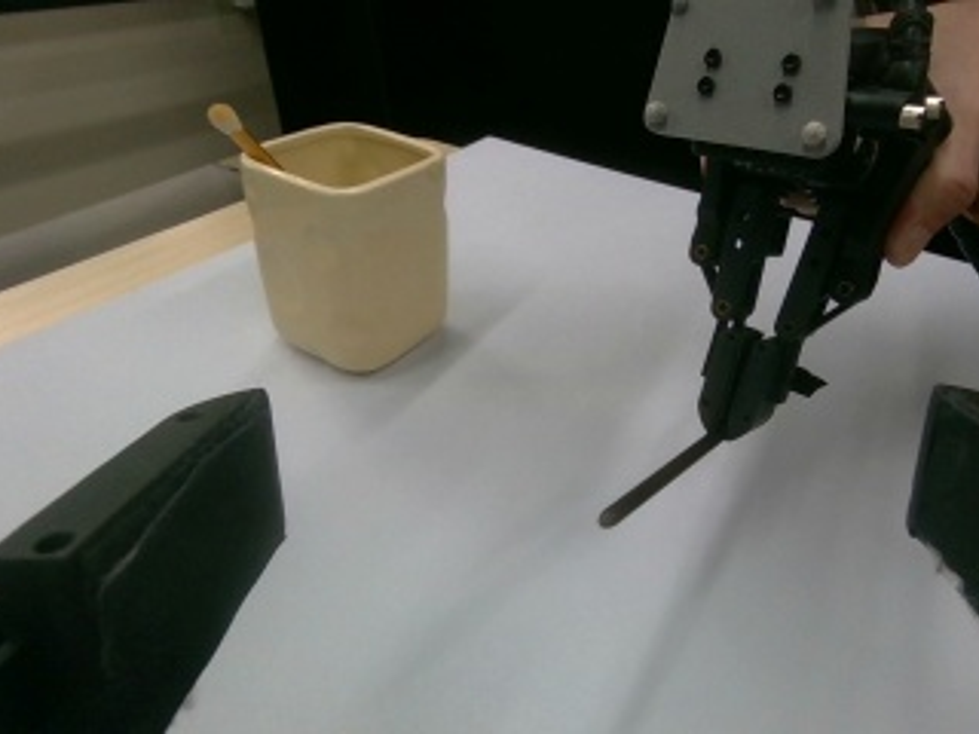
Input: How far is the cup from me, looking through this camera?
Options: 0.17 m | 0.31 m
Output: 0.31 m
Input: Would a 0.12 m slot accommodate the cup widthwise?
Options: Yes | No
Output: Yes
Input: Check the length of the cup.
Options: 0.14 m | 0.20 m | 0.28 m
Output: 0.14 m
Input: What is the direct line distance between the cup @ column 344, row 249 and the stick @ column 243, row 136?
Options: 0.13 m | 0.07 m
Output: 0.07 m
